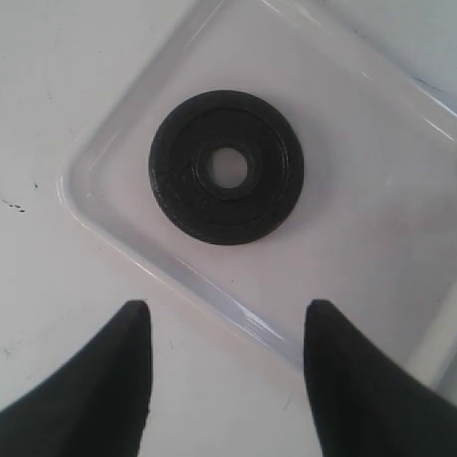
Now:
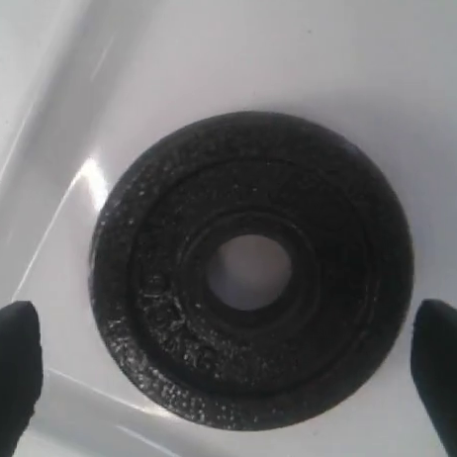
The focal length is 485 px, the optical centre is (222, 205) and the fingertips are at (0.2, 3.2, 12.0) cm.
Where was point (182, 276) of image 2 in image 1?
[196, 161]
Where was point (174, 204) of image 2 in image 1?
[197, 125]
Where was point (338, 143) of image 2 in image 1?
[273, 110]
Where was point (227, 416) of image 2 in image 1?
[210, 234]
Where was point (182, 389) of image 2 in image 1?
[189, 217]
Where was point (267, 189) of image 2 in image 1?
[240, 125]
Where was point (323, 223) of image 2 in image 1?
[264, 144]
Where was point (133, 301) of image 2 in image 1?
[171, 169]
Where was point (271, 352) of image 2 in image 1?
[235, 204]
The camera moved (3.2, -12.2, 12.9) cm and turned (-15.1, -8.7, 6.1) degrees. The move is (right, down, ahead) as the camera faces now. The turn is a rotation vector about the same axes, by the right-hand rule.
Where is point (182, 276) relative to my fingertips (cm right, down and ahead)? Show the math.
Same point in image 1: (196, 161)
Lens distortion: small
With the camera's turn undone = (196, 161) rotated by (15.1, 8.7, -6.1) degrees = (259, 25)
Shift in y = 25 − 276 = -251 px
Pixels from centre = 25 − 205 = -180 px
Depth = (focal length × move down − pixels from centre × move ahead) ÷ shift = (485 × (-12.2) − (-180) × 12.9) ÷ (-251) = (-5917 − (-2322)) ÷ (-251) = -3595 ÷ (-251) = 14.3 cm
Right of the camera = (x − centre x) × depth ÷ focal length = (182 − 222) × 14.3 ÷ 485 = -1.2 cm
Down from the camera = (y − centre y) × depth ÷ focal length = (276 − 205) × 14.3 ÷ 485 = 2.1 cm
Offset = (right, down, depth) − fingertips = (-1.2, 2.1, 14.3) − (0.2, 3.2, 12.0) = (-1.4, -1.1, 2.3) cm
Between the fingers? no
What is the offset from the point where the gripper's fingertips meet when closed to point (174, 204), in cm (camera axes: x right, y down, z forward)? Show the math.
Same point in image 1: (197, 125)
Lens distortion: small
With the camera's turn undone = (197, 125) rotated by (15.1, 8.7, -6.1) degrees = (256, -17)
Shift in y = -17 − 204 = -221 px
Pixels from centre = -17 − 205 = -222 px
Depth = (focal length × move down − pixels from centre × move ahead) ÷ shift = (485 × (-12.2) − (-222) × 12.9) ÷ (-221) = (-5917 − (-2863.8)) ÷ (-221) = -3053.2 ÷ (-221) = 13.8 cm
Right of the camera = (x − centre x) × depth ÷ focal length = (174 − 222) × 13.8 ÷ 485 = -1.4 cm
Down from the camera = (y − centre y) × depth ÷ focal length = (204 − 205) × 13.8 ÷ 485 = 0.0 cm
Offset = (right, down, depth) − fingertips = (-1.4, 0.0, 13.8) − (0.2, 3.2, 12.0) = (-1.6, -3.2, 1.8) cm
Between the fingers? no
